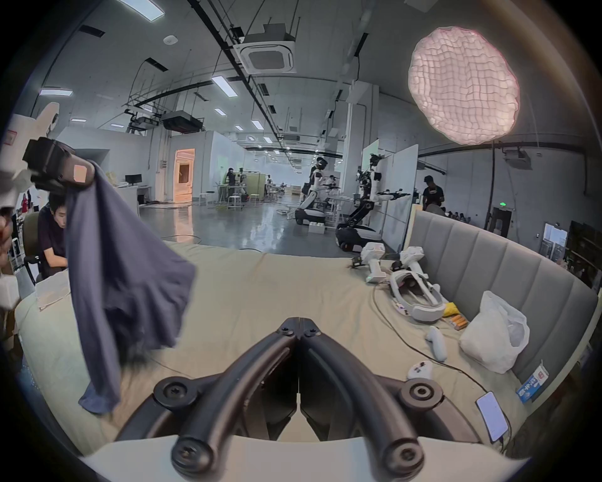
Distance (the spot at 388,186, the spot at 292,314) (cm)	340
Distance (the spot at 207,281, the spot at 399,215) (cm)	286
Distance (the spot at 222,294, the spot at 214,306) (cm)	7
the spot at 214,306 distance from viewpoint (cm)	51
proximity winner the spot at 399,215 vs the spot at 292,314	spot at 292,314
camera range to the spot at 413,131 (cm)	520
depth of the spot at 207,281 (cm)	65
